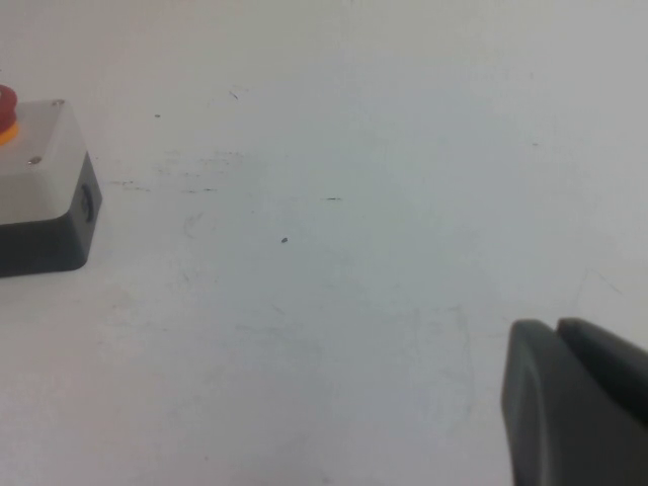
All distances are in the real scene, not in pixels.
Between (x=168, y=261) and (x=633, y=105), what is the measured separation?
1.006 ft

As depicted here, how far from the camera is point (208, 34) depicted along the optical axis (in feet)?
1.647

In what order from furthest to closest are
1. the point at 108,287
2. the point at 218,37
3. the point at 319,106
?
the point at 218,37, the point at 319,106, the point at 108,287

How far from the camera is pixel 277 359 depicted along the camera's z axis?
0.259 meters

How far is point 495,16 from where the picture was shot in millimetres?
509

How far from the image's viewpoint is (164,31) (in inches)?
19.98

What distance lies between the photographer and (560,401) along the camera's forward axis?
6.5 cm

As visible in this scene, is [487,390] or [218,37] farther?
[218,37]

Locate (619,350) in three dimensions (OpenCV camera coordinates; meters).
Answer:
(0.045, 0.015, 0.092)

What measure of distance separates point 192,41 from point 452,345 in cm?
35.1

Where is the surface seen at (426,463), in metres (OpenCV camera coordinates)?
(0.040, 0.077, 0.221)

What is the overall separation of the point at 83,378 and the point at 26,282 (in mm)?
74

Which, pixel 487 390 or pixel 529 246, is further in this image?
pixel 529 246

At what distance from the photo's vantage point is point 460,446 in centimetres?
22.6

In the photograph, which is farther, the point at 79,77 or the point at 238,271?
the point at 79,77

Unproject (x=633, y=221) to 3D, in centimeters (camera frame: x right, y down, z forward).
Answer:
(16.1, -1.5, 31.3)

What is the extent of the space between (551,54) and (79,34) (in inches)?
14.64

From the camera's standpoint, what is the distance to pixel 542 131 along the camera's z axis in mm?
378

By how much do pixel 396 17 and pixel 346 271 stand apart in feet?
1.001

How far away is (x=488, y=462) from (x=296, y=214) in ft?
0.533

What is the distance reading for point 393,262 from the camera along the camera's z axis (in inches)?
11.76

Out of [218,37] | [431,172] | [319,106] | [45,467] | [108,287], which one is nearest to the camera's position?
[45,467]

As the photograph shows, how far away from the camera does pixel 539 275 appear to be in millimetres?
287
